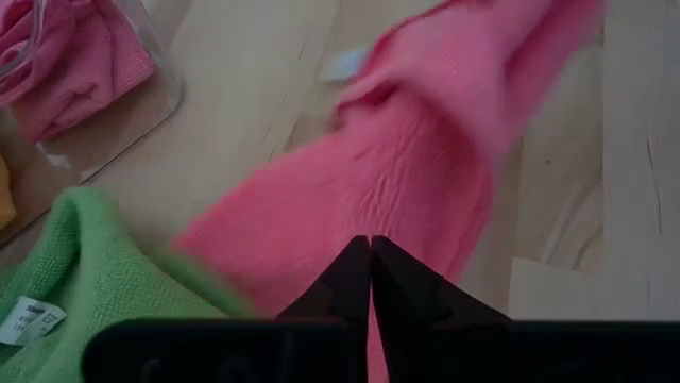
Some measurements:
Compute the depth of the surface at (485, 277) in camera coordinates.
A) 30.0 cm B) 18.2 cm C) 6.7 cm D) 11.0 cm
B
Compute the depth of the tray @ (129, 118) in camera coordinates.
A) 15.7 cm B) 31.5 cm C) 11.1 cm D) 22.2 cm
D
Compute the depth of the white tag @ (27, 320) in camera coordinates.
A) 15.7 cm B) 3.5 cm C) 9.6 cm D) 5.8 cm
A
